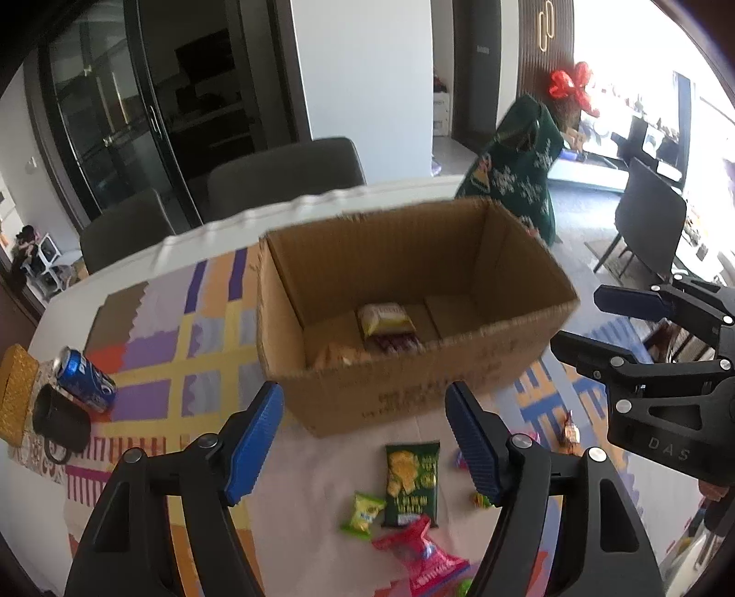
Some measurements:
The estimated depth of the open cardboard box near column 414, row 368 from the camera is 17.0 centimeters.
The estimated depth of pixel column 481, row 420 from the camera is 8.3 centimeters.
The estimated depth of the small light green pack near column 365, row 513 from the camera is 20.7 centimeters.
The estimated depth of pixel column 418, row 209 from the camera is 25.0 centimeters.
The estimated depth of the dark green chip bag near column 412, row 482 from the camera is 22.4 centimeters.
